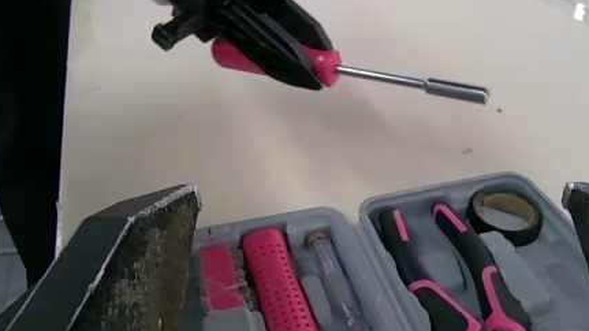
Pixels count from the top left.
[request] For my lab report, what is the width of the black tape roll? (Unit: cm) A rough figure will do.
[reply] 4 cm.
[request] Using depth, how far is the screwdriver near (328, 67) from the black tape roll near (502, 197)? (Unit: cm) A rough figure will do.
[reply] 14 cm.
